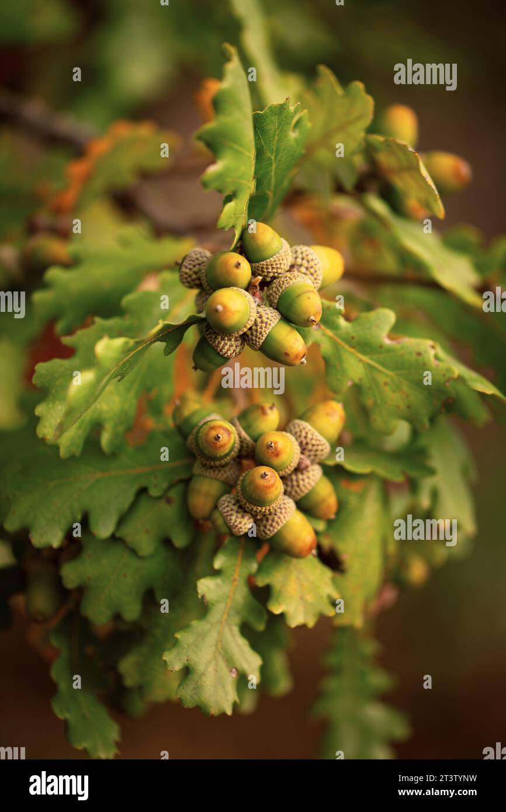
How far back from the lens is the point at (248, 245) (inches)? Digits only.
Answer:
12.2
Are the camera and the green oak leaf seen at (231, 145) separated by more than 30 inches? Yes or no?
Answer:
no
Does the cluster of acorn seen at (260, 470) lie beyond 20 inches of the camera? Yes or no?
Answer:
no
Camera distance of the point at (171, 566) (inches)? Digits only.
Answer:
13.6
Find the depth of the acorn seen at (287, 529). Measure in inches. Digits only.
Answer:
12.6
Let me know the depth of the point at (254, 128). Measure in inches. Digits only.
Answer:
12.4
